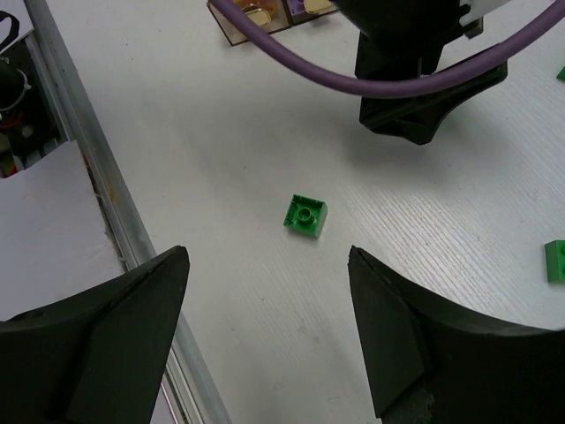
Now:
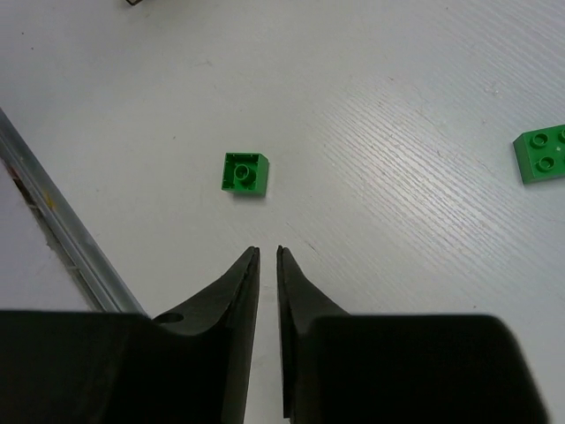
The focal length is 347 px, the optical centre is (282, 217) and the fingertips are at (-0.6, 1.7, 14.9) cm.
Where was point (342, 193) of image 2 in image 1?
[387, 252]
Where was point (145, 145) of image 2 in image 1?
[217, 168]
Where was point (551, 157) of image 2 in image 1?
out of view
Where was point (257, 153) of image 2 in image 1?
[322, 201]
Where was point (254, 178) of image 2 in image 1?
[312, 221]
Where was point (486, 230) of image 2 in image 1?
[509, 314]
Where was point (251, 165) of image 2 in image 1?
[313, 210]
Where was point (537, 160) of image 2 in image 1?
[564, 265]
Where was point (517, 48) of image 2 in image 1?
[562, 167]
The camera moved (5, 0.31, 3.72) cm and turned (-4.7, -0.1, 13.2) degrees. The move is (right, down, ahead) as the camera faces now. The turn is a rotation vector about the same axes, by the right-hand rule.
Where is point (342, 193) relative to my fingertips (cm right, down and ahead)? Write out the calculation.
In image 1: (387, 252)
Lens distortion: small
Without the rotation = (387, 252) rotated by (4.7, 0.1, -13.2) degrees = (389, 199)
Shift in x = 389 − 342 = 47 px
Pixels from centre = 389 − 282 = 107 px
Depth = (focal length × move right − pixels from centre × move ahead) / shift = (347 × 5 − 107 × 3.72) / 47 = (1735 − 398.04) / 47 = 1336.96 / 47 = 28.4 cm
Right of the camera = (x − centre x) × depth / focal length = (342 − 282) × 28.4 / 347 = 4.9 cm
Down from the camera = (y − centre y) × depth / focal length = (193 − 217) × 28.4 / 347 = -2.0 cm
From the fingertips = (right, down, depth) − fingertips = (4.9, -2.0, 28.4) − (-0.6, 1.7, 14.9) = (5.5, -3.7, 13.5) cm
Would the fingertips close on that exact spot? no
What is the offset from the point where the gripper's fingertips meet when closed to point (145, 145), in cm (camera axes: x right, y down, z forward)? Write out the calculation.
In image 1: (217, 168)
Lens distortion: small
Without the rotation = (217, 168) rotated by (4.7, 0.1, -13.2) degrees = (204, 155)
Shift in x = 204 − 145 = 59 px
Pixels from centre = 204 − 282 = -78 px
Depth = (focal length × move right − pixels from centre × move ahead) / shift = (347 × 5 − (-78) × 3.72) / 59 = (1735 − (-290.16)) / 59 = 2025.16 / 59 = 34.3 cm
Right of the camera = (x − centre x) × depth / focal length = (145 − 282) × 34.3 / 347 = -13.5 cm
Down from the camera = (y − centre y) × depth / focal length = (145 − 217) × 34.3 / 347 = -7.1 cm
From the fingertips = (right, down, depth) − fingertips = (-13.5, -7.1, 34.3) − (-0.6, 1.7, 14.9) = (-12.9, -8.8, 19.4) cm
Would the fingertips close on that exact spot? no
